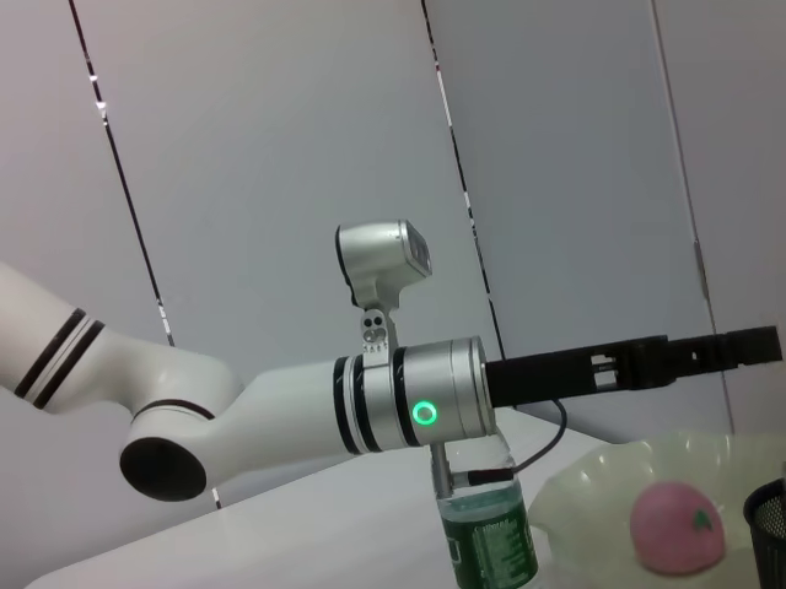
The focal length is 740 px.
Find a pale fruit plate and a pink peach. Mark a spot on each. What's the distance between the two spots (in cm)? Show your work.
Pale fruit plate: pixel (614, 471), depth ≈ 60.7 cm
Pink peach: pixel (674, 527), depth ≈ 51.6 cm
Difference across the image ≈ 2.2 cm
Depth difference = 60.7 - 51.6 = 9.1 cm
Total distance = √(difference across the image² + depth difference²) = √(2.2² + 9.1²) = 9.4 cm
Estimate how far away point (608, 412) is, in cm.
79.0
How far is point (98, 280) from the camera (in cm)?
81.8
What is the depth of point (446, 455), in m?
0.502
